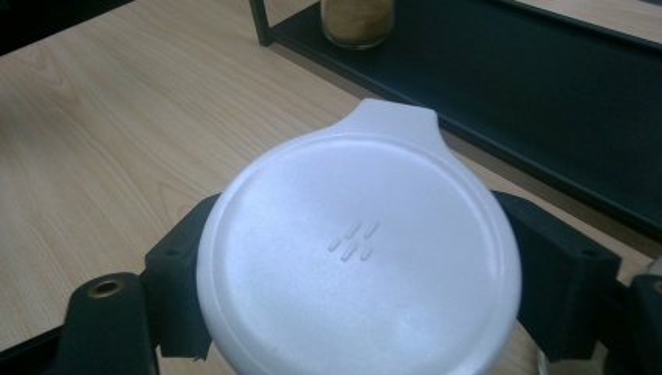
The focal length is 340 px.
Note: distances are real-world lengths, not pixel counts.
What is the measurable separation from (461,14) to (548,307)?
382mm

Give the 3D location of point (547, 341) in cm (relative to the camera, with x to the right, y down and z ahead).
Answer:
(4.9, 3.5, 7.7)

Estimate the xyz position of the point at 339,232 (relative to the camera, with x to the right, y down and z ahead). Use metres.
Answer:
(0.002, 0.009, 0.073)

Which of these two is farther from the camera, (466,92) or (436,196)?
(466,92)

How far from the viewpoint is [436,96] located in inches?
11.71

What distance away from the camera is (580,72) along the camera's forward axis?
304 millimetres

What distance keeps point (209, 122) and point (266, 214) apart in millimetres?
269

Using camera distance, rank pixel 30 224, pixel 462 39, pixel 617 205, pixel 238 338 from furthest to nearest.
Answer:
1. pixel 462 39
2. pixel 30 224
3. pixel 617 205
4. pixel 238 338

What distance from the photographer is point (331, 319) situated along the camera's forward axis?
0.208 ft

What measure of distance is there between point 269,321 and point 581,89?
0.341 metres

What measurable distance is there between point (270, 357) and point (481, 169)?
9.56 inches

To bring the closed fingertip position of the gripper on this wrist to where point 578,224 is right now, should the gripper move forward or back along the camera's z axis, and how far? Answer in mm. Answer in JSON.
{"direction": "forward", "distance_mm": 116}

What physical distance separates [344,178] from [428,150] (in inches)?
0.91

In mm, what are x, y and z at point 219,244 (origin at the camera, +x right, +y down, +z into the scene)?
(-23, 12, 72)

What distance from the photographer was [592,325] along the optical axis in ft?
0.236

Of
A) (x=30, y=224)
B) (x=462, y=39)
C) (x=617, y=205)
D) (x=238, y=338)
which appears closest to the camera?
(x=238, y=338)

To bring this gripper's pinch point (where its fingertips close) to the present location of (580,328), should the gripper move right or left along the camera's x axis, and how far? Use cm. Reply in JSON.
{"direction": "right", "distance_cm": 4.4}

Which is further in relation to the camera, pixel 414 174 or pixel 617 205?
pixel 617 205

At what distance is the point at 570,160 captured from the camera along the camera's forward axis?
0.249 metres

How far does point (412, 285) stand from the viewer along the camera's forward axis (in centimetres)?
6.7

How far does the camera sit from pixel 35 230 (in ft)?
0.840

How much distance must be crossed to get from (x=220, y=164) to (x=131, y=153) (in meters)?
0.086

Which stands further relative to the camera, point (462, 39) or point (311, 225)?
point (462, 39)

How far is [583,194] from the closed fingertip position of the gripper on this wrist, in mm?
207

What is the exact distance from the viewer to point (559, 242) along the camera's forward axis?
0.073m

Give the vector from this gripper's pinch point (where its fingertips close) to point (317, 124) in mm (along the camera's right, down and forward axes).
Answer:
(-20, -66, 192)

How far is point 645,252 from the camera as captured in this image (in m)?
0.212
